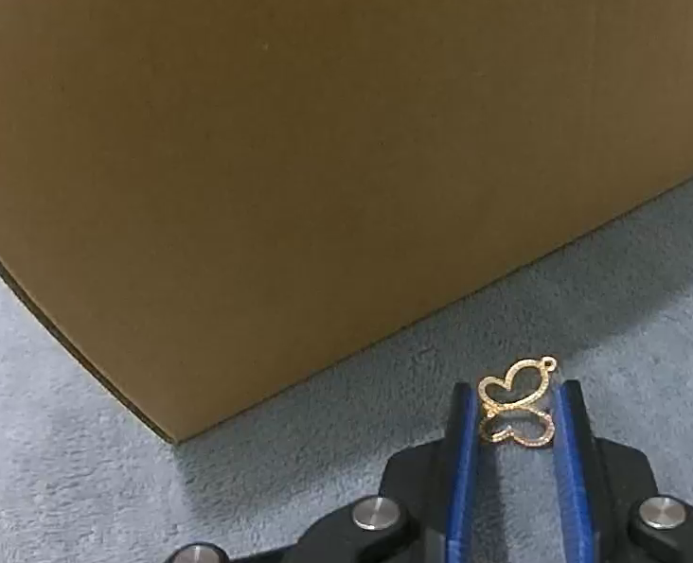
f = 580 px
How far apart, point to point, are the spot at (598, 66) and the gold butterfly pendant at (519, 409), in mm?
75
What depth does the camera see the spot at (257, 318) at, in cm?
12.2
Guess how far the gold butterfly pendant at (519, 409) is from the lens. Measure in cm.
12.0
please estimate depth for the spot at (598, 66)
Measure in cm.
10.5
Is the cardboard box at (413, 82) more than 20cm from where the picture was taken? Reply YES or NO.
NO
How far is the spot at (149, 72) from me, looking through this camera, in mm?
79
